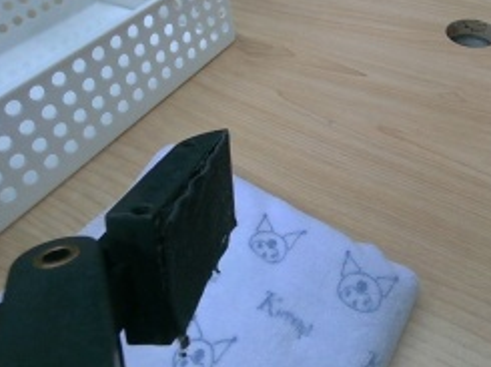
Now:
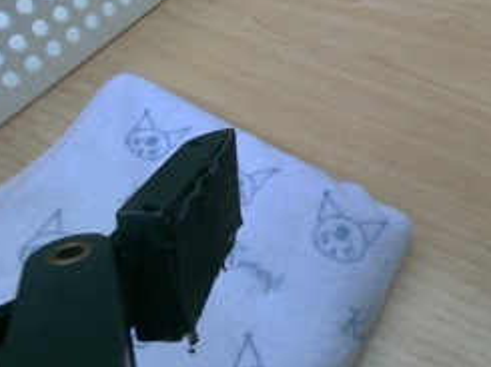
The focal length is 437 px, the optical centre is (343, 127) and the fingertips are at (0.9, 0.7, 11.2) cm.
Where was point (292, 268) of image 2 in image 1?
[320, 316]
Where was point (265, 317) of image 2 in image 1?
[298, 359]
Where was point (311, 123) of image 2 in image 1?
[330, 187]
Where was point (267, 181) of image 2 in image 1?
[297, 241]
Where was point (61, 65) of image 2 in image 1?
[110, 132]
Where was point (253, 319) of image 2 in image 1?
[288, 360]
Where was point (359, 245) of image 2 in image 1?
[376, 298]
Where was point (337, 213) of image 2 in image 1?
[357, 270]
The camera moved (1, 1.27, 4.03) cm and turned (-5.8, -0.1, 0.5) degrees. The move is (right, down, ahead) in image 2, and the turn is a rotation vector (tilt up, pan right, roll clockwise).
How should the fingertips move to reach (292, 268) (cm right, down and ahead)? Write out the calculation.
Same point in image 1: (320, 316)
Lens distortion: small
Without the rotation = (320, 316) rotated by (5.8, 0.1, -0.5) degrees = (323, 266)
Disparity in x = 323 − 292 = 31 px
Pixels from centre = 323 − 343 = -20 px
Depth = (focal length × move right − pixels from centre × move ahead) / disparity = (437 × 1 − (-20) × 4.03) / 31 = (437 − (-80.6)) / 31 = 517.6 / 31 = 16.7 cm
Right of the camera = (x − centre x) × depth / focal length = (292 − 343) × 16.7 / 437 = -1.9 cm
Down from the camera = (y − centre y) × depth / focal length = (268 − 127) × 16.7 / 437 = 5.4 cm
From the fingertips = (right, down, depth) − fingertips = (-1.9, 5.4, 16.7) − (0.9, 0.7, 11.2) = (-2.8, 4.7, 5.5) cm
Between the fingers? no
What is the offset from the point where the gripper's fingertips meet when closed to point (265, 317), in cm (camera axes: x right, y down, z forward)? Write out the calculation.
Same point in image 1: (298, 359)
Lens distortion: small
Without the rotation = (298, 359) rotated by (5.8, 0.1, -0.5) degrees = (303, 305)
Disparity in x = 303 − 265 = 38 px
Pixels from centre = 303 − 343 = -40 px
Depth = (focal length × move right − pixels from centre × move ahead) / disparity = (437 × 1 − (-40) × 4.03) / 38 = (437 − (-161.2)) / 38 = 598.2 / 38 = 15.7 cm
Right of the camera = (x − centre x) × depth / focal length = (265 − 343) × 15.7 / 437 = -2.8 cm
Down from the camera = (y − centre y) × depth / focal length = (317 − 127) × 15.7 / 437 = 6.8 cm
From the fingertips = (right, down, depth) − fingertips = (-2.8, 6.8, 15.7) − (0.9, 0.7, 11.2) = (-3.7, 6.1, 4.5) cm
Between the fingers? no
